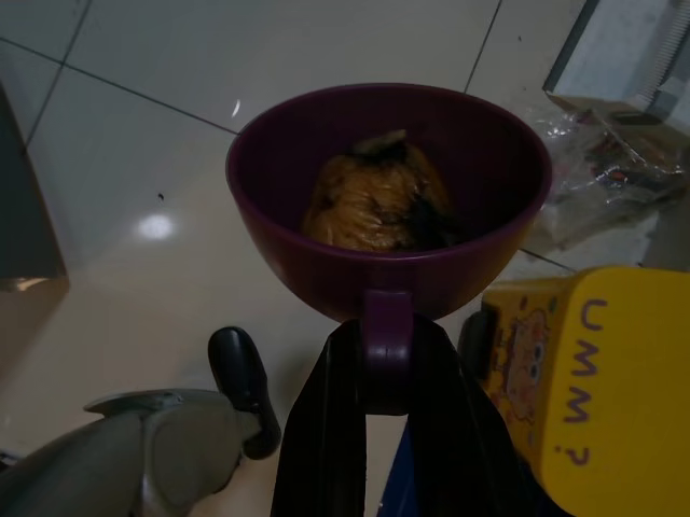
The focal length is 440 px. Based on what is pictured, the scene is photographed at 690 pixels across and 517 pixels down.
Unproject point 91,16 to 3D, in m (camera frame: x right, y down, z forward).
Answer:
(-0.369, -0.349, 0.631)

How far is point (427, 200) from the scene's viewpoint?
0.457 ft

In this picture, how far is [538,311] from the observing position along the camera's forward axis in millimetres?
402

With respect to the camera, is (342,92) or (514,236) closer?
(514,236)

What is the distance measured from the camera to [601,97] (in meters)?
0.56

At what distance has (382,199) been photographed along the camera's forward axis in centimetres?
13.6

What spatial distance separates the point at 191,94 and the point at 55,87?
196 millimetres

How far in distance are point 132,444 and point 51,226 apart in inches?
18.63

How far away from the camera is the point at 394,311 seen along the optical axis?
95mm

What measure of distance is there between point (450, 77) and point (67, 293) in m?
0.64

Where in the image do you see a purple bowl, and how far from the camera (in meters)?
(388, 187), 0.137 meters

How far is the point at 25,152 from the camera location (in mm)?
624

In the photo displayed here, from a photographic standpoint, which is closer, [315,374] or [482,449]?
[482,449]

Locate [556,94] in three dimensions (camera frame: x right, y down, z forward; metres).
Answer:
(0.299, -0.219, 0.588)

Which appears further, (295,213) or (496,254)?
(295,213)

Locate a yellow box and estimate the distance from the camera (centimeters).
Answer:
[587,366], 33.1 centimeters

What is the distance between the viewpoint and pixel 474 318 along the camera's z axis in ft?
1.93

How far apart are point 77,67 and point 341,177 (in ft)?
2.20

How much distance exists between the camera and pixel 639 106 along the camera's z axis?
515 mm
